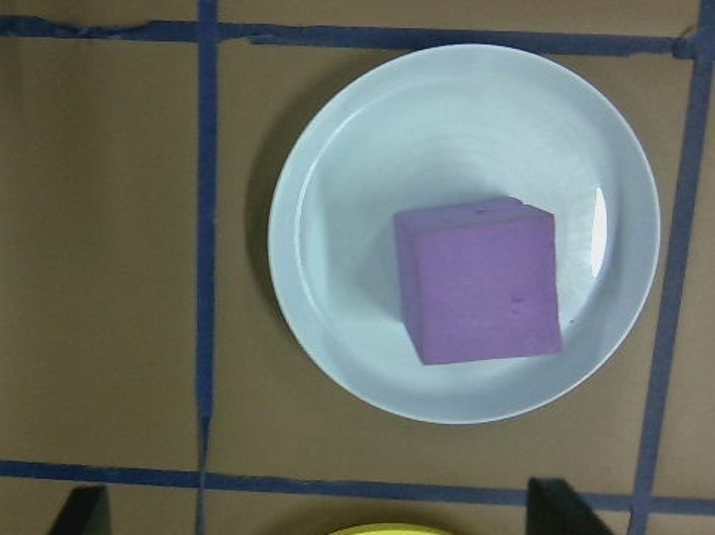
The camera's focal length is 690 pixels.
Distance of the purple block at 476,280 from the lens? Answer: 33.4cm.
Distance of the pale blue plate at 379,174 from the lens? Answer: 38.2cm.
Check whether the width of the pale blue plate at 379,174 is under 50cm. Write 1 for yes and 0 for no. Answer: 1
